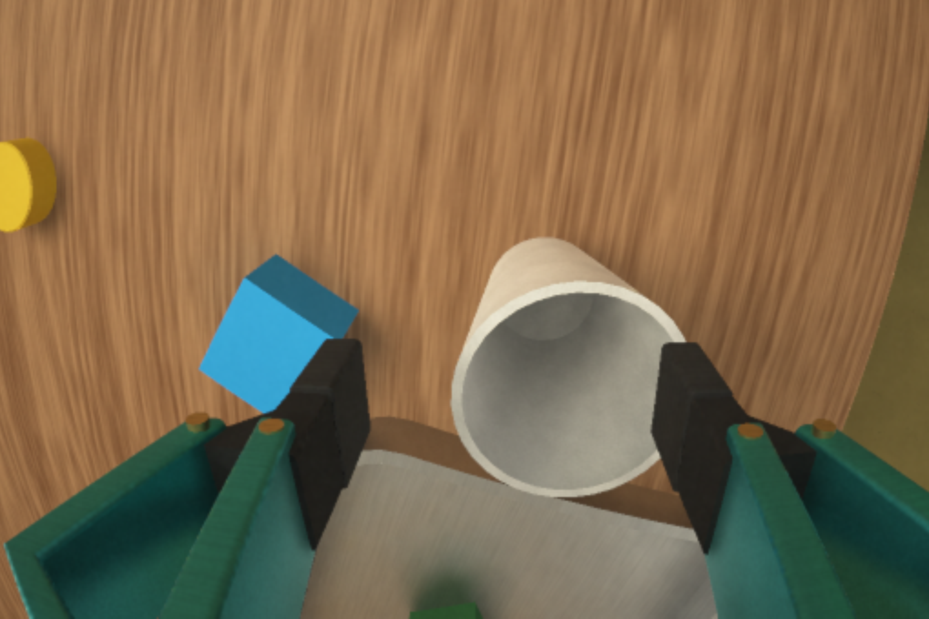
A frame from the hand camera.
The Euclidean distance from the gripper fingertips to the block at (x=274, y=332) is 12.2 cm.
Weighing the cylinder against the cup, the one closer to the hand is the cup.
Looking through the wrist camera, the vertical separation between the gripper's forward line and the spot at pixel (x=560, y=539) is 15.7 cm down.
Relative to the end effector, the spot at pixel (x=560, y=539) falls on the right.
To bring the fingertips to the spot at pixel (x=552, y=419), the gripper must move 1.4 cm to the right, 4.2 cm down and 5.5 cm forward.
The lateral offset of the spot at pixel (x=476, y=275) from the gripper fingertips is 1.6 cm to the left.
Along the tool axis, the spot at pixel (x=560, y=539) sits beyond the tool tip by 11.3 cm.
